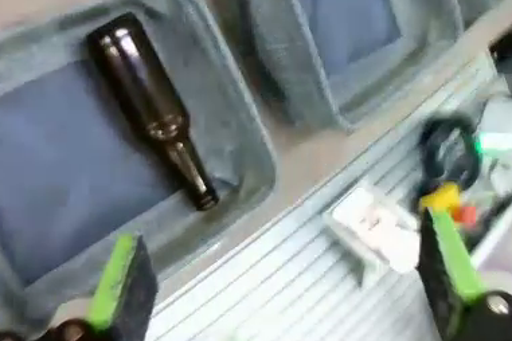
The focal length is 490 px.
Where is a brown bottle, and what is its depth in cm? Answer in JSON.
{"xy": [124, 55], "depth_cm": 40.2}
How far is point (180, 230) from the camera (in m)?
0.448
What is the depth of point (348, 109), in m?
0.526
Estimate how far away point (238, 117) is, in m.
0.451
